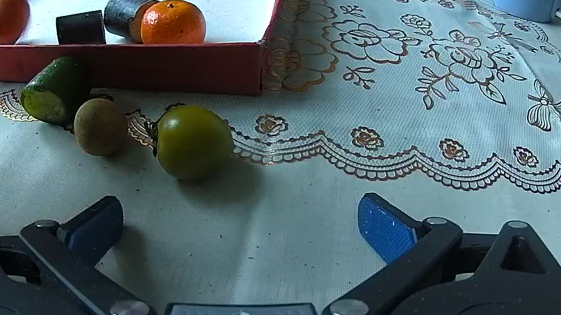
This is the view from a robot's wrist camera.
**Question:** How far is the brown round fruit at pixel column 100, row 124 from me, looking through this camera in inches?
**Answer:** 6.7 inches

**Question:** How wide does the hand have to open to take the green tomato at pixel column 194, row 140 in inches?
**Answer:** 1.3 inches

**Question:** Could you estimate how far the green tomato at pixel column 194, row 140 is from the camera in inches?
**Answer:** 6.2 inches

